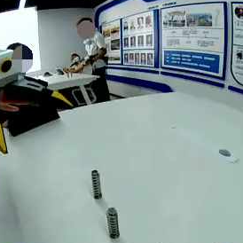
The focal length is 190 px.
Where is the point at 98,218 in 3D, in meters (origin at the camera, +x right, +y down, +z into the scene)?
(-0.039, 0.162, 0.283)

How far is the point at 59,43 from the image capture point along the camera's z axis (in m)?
4.37

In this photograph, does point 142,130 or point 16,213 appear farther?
point 142,130

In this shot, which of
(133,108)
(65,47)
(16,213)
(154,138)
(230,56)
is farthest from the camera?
(65,47)

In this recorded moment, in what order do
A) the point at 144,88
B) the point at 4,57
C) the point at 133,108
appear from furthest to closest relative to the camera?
the point at 144,88 → the point at 133,108 → the point at 4,57

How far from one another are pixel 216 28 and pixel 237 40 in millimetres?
328

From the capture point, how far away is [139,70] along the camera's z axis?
142.39 inches

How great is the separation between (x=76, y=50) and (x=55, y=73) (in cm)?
122.4

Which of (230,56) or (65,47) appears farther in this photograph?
(65,47)

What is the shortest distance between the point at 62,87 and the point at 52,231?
2174 millimetres

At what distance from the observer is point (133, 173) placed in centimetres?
40.6

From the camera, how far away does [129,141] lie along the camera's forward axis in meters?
0.56

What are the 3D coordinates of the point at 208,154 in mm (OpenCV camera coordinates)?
(244, 84, 477)

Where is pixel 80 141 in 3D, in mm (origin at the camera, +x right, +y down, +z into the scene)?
(-129, 60, 574)

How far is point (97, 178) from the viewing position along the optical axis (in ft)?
1.05

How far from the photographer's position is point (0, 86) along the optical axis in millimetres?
280

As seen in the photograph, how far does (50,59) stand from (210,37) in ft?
12.11

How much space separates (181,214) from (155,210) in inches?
1.85

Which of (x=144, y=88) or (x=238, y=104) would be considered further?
(x=144, y=88)

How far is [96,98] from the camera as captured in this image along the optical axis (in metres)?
2.80

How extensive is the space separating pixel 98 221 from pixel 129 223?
5.3 centimetres

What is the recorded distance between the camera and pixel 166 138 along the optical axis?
579mm

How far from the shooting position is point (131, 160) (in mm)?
461
